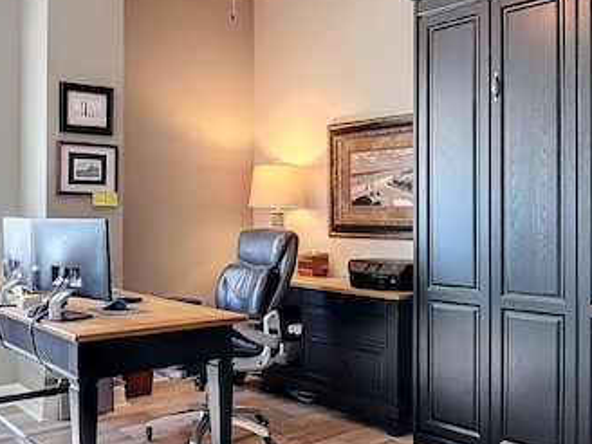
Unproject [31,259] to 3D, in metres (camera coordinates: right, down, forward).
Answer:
(-1.21, 0.17, 3.01)

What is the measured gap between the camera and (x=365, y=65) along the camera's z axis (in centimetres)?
446

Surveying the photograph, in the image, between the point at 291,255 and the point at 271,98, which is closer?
the point at 291,255

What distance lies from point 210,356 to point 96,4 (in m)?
2.38

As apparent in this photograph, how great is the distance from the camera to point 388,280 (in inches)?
149

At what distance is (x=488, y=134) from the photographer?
3162 mm

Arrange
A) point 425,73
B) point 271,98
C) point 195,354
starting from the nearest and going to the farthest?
point 195,354
point 425,73
point 271,98

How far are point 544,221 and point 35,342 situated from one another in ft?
7.12

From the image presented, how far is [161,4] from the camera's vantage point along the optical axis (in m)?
4.73

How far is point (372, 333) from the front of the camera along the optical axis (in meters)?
3.79

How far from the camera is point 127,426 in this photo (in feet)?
12.0

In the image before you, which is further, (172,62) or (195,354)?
(172,62)

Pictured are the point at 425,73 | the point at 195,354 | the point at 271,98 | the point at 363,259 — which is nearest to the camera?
the point at 195,354

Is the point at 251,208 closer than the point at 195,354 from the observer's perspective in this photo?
No

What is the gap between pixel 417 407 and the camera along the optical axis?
11.4 feet

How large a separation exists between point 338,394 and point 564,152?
187 cm

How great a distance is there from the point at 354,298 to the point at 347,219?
83 cm

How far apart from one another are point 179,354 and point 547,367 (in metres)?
1.56

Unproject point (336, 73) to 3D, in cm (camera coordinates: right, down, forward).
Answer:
(27, -102, 465)

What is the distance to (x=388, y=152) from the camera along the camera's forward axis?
169 inches

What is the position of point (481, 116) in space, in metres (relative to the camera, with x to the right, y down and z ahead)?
(0.84, -0.49, 3.19)

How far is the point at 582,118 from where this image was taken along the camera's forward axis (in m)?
2.86

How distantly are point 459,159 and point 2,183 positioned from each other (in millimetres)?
2625
